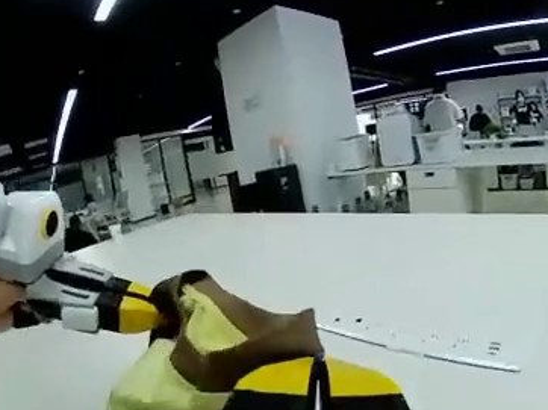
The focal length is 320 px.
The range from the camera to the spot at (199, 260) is 35.6in.
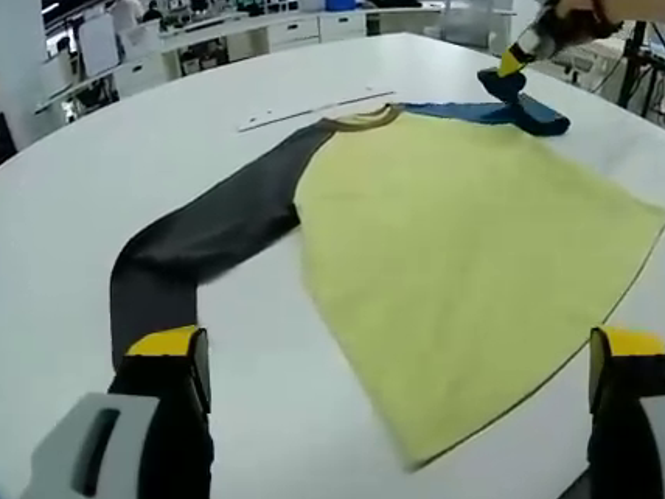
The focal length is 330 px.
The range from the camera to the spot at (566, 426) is 5.6in.
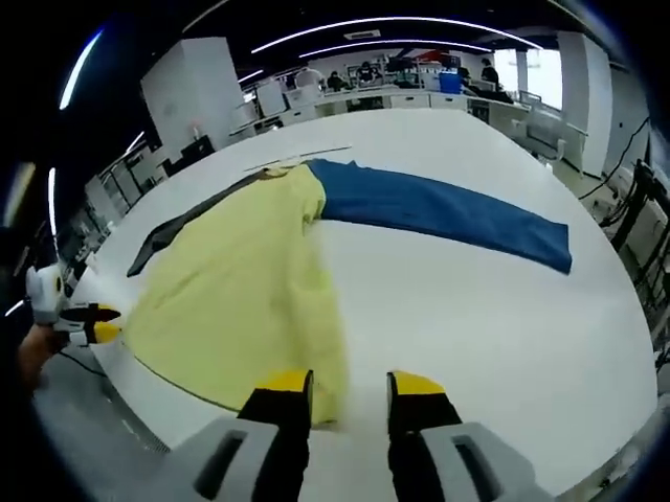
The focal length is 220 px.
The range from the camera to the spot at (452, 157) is 13.1in.
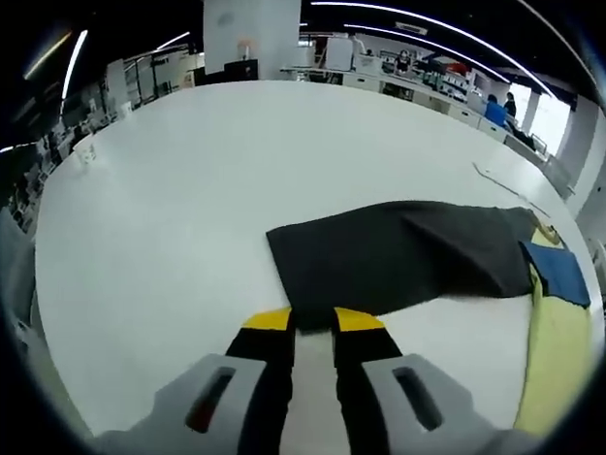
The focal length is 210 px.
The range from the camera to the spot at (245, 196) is 7.9in.
